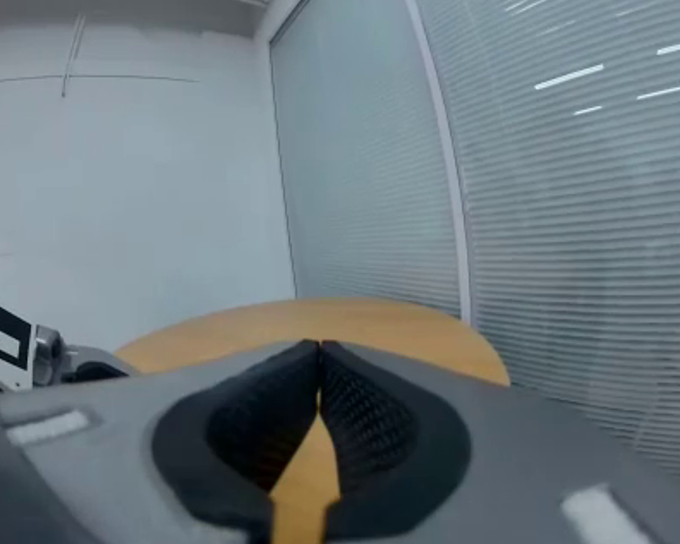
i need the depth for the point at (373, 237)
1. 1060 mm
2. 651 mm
1

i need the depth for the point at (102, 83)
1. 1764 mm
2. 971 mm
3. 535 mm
2

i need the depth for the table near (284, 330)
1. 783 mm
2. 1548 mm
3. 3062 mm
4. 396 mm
1

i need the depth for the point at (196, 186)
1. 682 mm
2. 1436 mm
2

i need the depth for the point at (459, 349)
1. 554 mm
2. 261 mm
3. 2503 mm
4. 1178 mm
1

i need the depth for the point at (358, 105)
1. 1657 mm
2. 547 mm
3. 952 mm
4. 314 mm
3

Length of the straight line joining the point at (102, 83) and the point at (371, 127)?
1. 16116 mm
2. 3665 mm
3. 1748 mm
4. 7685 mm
3

